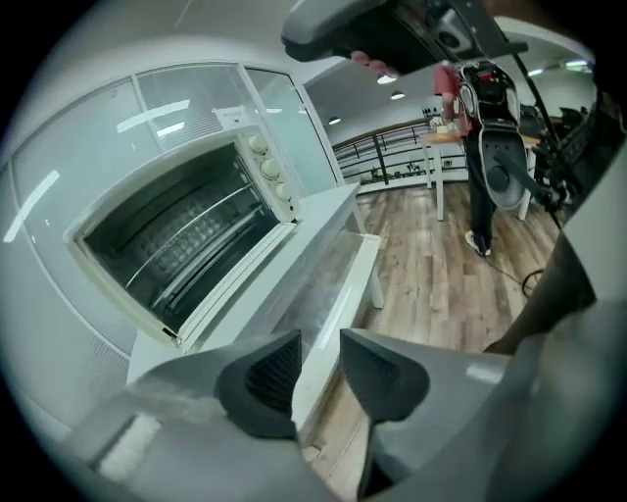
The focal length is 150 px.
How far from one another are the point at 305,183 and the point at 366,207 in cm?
90.2

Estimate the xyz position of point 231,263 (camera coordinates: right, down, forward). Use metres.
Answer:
(-0.174, 0.020, 0.280)

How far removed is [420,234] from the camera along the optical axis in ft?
3.769

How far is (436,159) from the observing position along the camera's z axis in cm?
90.1

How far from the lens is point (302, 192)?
1693mm

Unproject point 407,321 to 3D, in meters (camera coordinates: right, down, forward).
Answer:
(0.516, 0.385, 0.722)

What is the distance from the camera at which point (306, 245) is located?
0.280 meters

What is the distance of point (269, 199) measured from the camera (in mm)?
321

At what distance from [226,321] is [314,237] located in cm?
21.9

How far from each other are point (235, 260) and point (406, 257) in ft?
3.820

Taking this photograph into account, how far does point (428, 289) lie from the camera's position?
0.788m

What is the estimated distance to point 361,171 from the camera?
2.432 metres

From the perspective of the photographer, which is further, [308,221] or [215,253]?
[308,221]

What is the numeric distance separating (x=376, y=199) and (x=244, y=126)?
2135 millimetres

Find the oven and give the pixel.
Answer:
(176, 235)

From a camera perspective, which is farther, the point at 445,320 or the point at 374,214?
the point at 374,214

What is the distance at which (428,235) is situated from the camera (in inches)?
43.20

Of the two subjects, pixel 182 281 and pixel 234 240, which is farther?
pixel 234 240
